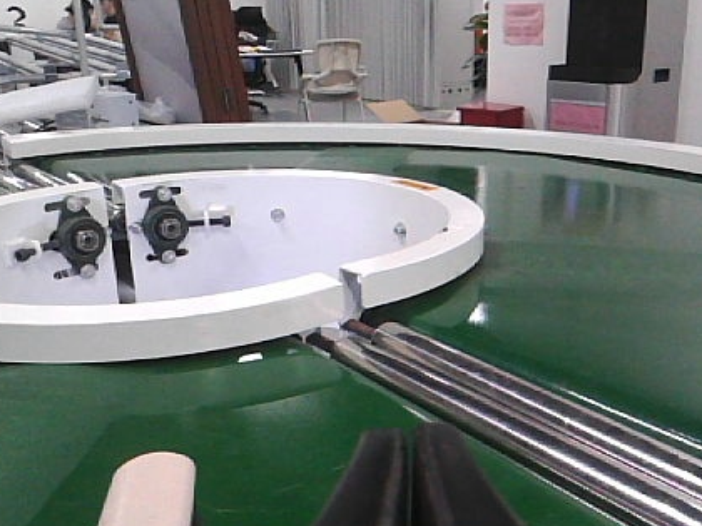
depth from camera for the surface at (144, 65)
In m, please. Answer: Estimated at 2.387 meters.
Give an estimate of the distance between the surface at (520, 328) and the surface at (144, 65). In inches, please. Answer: Straight line: 76.4 inches.
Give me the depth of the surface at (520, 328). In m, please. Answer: Roughly 0.690 meters from the viewpoint.
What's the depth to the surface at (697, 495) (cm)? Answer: The depth is 44.5 centimeters.
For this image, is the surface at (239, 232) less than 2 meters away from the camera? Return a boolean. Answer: True
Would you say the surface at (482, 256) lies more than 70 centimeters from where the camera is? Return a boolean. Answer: True
